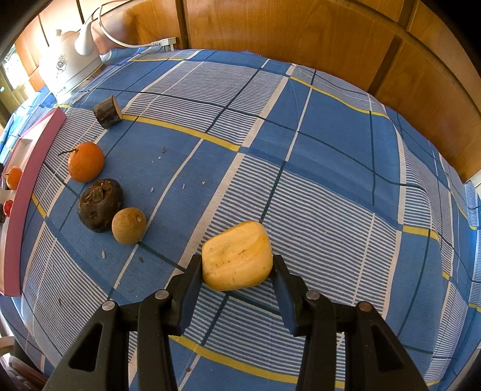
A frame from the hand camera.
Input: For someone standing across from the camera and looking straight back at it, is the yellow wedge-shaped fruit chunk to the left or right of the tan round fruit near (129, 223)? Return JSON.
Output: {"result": "left"}
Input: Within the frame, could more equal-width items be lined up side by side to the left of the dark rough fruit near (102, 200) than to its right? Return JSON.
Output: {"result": "no"}
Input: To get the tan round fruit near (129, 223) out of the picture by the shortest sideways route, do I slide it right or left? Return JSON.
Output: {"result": "left"}
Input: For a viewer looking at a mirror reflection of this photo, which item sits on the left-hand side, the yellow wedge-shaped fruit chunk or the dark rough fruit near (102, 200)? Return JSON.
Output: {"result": "the yellow wedge-shaped fruit chunk"}
